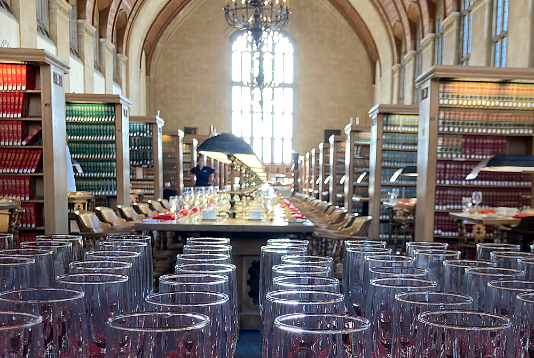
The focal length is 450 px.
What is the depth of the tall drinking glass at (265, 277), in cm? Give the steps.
Endpoints: (306, 247), (260, 315)
Real span ≈ 27.2 cm
Apparent span = √((306 - 260)² + (315 - 247)²) = 82 px
Depth = focal length · real span / apparent span = 450 · 27.2 / 82 = 149.3 cm
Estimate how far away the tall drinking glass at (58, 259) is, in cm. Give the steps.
Endpoints: (20, 246), (71, 246)
Real span ≈ 19.7 cm
Apparent span = 71 - 20 = 51 px
Depth = focal length · real span / apparent span = 450 · 19.7 / 51 = 173.8 cm
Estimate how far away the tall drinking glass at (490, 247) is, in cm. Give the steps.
Endpoints: (476, 250), (519, 251)
Real span ≈ 20.4 cm
Apparent span = √((519 - 476)² + (251 - 250)²) = 43 px
Depth = focal length · real span / apparent span = 450 · 20.4 / 43 = 213.5 cm
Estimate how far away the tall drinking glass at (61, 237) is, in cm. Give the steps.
Endpoints: (35, 239), (82, 239)
Real span ≈ 20.7 cm
Apparent span = 82 - 35 = 47 px
Depth = focal length · real span / apparent span = 450 · 20.7 / 47 = 198.2 cm
